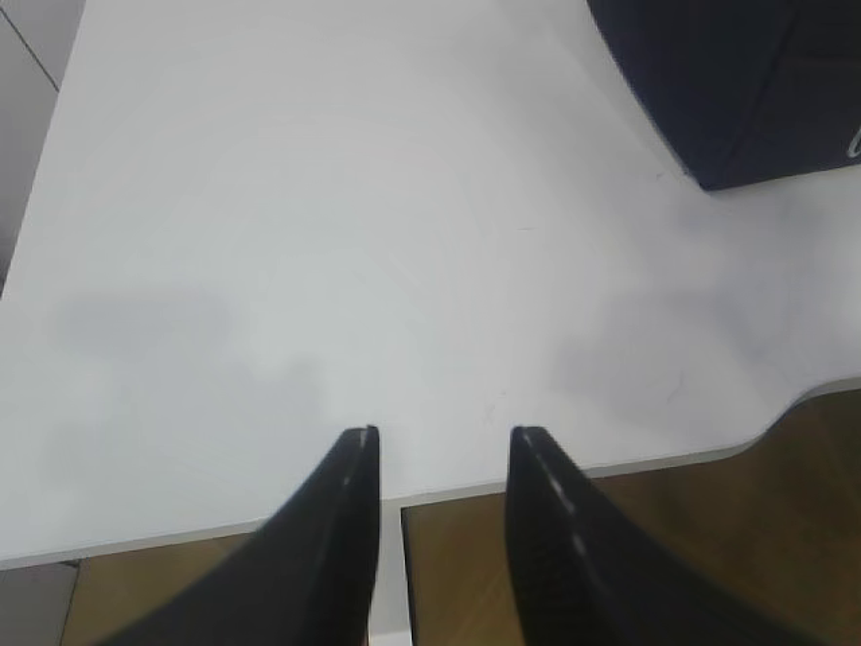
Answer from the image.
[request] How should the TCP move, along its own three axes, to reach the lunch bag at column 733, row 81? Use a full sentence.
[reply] In the tool frame, the lunch bag at column 733, row 81 is offset from the fingertips by 13.2 cm to the right, 6.0 cm up and 21.6 cm forward.
